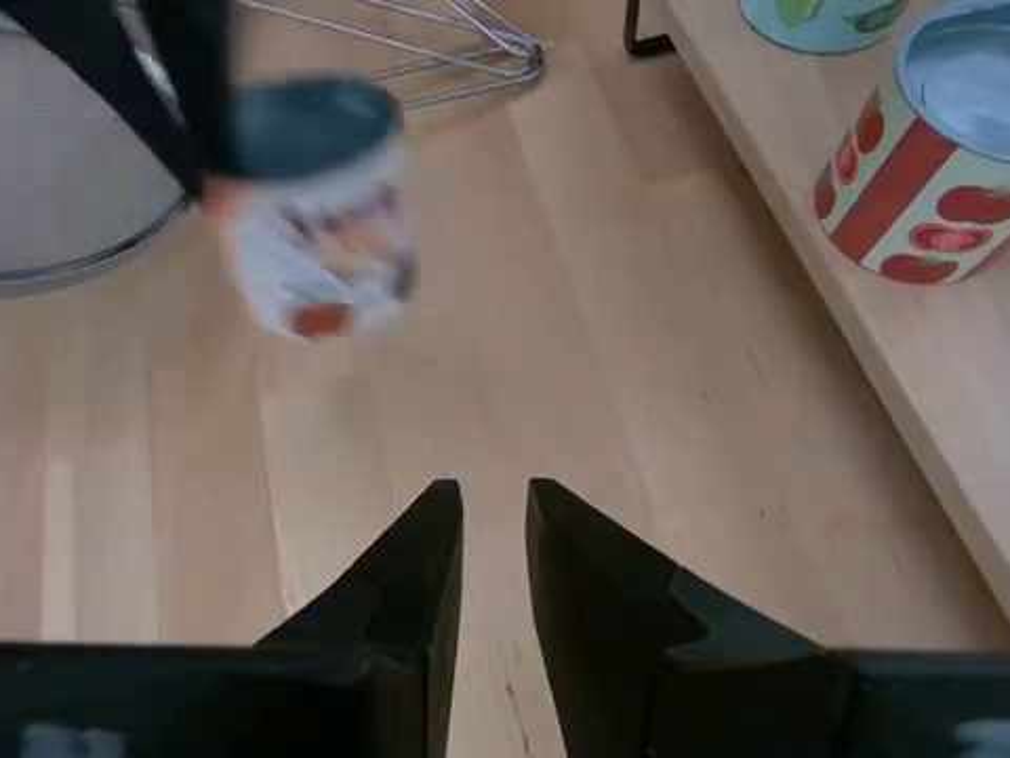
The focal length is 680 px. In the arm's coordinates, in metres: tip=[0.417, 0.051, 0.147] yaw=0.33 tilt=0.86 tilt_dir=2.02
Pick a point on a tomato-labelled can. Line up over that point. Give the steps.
Tomato-labelled can: pixel (956, 129)
Where the gripper would land: (511, 641)
Offset right in the picture ≈ 0.133 m
Offset up in the picture ≈ 0.118 m
Picture right, in the arm's axes = (cos(yaw), sin(yaw)) = (cos(0.33), sin(0.33)) = (0.946, 0.324)
Picture up, in the arm's axes = (-sin(yaw), cos(yaw)) = (-0.324, 0.946)
Move = offset right × picture right + offset up × picture up = 0.133 × (0.946, 0.324) + 0.118 × (-0.324, 0.946) = (0.088, 0.155) m
New position = tip + move = (0.417, 0.051) + (0.088, 0.155) = (0.505, 0.206) m
Length of the move = √(0.088² + 0.155²) = 0.178 m
Lined up already (within 0.02 m)? 0.178 ≥ 0.02, so no
